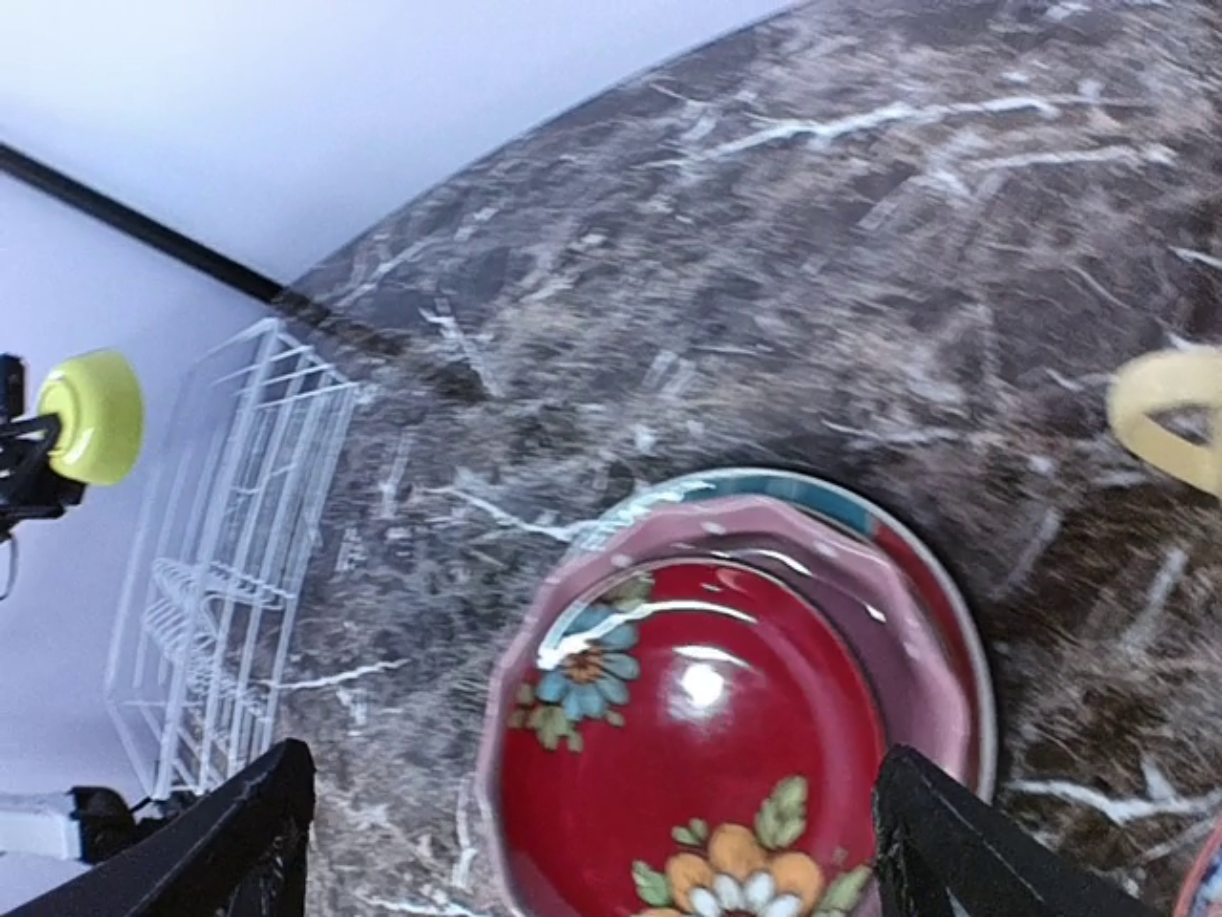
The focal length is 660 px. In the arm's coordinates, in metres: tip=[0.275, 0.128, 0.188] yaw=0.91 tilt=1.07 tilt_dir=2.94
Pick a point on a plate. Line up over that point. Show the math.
Plate: at (684, 740)
Where the gripper would land: (834, 764)
Gap right in the image ≈ -0.057 m
Gap up in the image ≈ 0.011 m
Image right, in the arm's axes = (cos(yaw), sin(yaw)) = (cos(0.91), sin(0.91)) = (0.614, 0.790)
Image up, in the arm's axes = (-sin(yaw), cos(yaw)) = (-0.790, 0.614)
Move = gap right * image right + gap up * image up = -0.057 * (0.614, 0.790) + 0.011 * (-0.790, 0.614) = (-0.044, -0.038) m
Target = tip + move = (0.275, 0.128) + (-0.044, -0.038) = (0.231, 0.090) m
Length of the move = sqrt((-0.044)^2 + (-0.038)^2) = 0.058 m
Lined up before moving (within 0.02 m)? 0.058 >= 0.02, so no
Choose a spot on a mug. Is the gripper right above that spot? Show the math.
Mug: at (1152, 392)
Where the gripper would land: (834, 764)
Gap right in the image ≈ 0.111 m
Gap up in the image ≈ 0.074 m
Image right, in the arm's axes = (cos(yaw), sin(yaw)) = (cos(0.91), sin(0.91)) = (0.614, 0.790)
Image up, in the arm's axes = (-sin(yaw), cos(yaw)) = (-0.790, 0.614)
Move = gap right * image right + gap up * image up = 0.111 * (0.614, 0.790) + 0.074 * (-0.790, 0.614) = (0.010, 0.133) m
Target = tip + move = (0.275, 0.128) + (0.010, 0.133) = (0.285, 0.261) m
Length of the move = sqrt(0.010^2 + 0.133^2) = 0.133 m
Lined up (within 0.02 m)? 0.133 >= 0.02, so no
